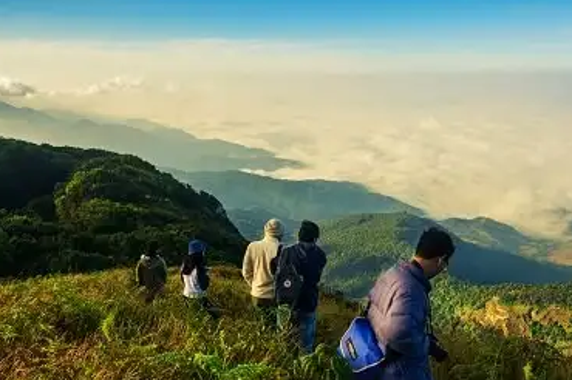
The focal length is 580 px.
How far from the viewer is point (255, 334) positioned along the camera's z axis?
22.8 ft

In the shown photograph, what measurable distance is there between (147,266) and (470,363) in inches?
275

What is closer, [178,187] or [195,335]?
[195,335]

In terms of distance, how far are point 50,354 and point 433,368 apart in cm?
444

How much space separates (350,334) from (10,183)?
7520cm

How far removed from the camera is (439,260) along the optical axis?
4724 millimetres

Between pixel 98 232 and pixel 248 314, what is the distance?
37.4 m

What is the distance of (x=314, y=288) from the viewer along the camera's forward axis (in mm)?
8383

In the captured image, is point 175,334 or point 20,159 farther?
point 20,159

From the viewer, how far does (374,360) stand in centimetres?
469

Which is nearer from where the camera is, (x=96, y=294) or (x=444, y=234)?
(x=444, y=234)

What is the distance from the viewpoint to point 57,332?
711 cm

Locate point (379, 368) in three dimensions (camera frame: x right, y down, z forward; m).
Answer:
(0.75, 1.44, 4.68)

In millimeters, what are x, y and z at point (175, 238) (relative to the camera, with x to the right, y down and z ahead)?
(-7495, 3345, 39442)

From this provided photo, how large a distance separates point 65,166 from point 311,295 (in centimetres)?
7691

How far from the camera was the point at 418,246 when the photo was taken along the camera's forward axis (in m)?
4.77

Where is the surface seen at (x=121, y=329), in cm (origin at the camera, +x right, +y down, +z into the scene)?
(-206, 175, 725)

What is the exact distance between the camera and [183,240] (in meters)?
39.6

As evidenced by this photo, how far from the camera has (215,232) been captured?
54.3 meters

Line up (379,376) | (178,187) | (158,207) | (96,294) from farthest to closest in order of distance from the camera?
1. (178,187)
2. (158,207)
3. (96,294)
4. (379,376)

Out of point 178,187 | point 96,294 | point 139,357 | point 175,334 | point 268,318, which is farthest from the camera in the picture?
point 178,187

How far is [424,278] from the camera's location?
4745 mm

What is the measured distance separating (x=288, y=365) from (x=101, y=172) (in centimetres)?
6215
